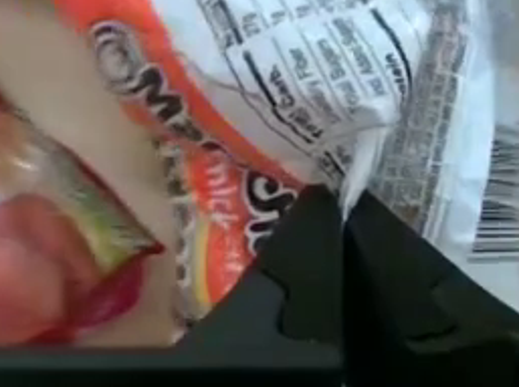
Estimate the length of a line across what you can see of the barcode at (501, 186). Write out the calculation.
Real size ≈ 2.4 cm
Edge pixels: (499, 259), (503, 126)
Size in pixels = √((503 − 499)² + (259 − 126)²) = 133 px
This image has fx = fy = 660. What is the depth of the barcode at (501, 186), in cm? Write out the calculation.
Depth = focal length × real size / size in pixels = 660 × 2.4 / 133 = 11.9 cm
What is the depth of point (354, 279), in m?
0.081
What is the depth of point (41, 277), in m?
0.129
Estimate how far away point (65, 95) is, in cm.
17.4
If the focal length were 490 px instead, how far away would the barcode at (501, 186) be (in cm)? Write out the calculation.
Depth = focal length × real size / size in pixels = 490 × 2.4 / 133 = 8.8 cm
